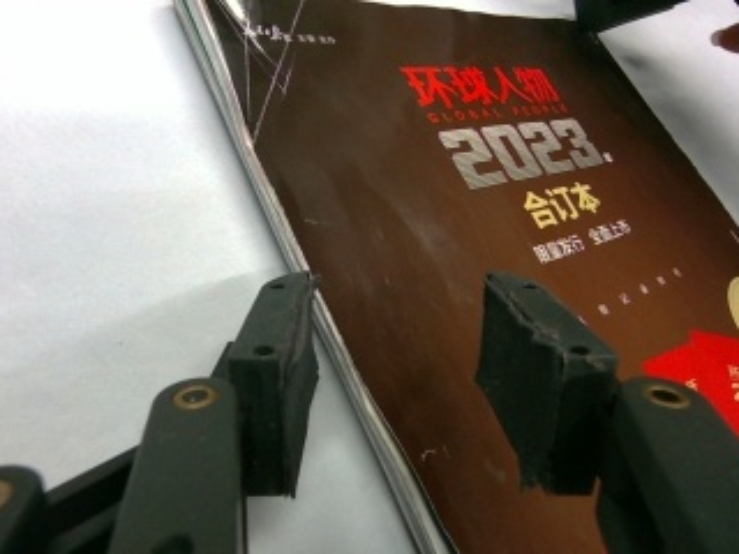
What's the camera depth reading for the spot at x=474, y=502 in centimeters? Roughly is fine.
12 centimetres

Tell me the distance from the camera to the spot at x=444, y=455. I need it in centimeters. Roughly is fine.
12 centimetres

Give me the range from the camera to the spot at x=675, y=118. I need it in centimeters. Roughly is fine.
27 centimetres

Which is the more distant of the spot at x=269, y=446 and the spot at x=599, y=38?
the spot at x=599, y=38

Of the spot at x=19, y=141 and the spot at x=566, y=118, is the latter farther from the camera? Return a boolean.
true

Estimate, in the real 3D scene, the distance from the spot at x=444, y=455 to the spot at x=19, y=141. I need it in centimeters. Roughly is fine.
12 centimetres

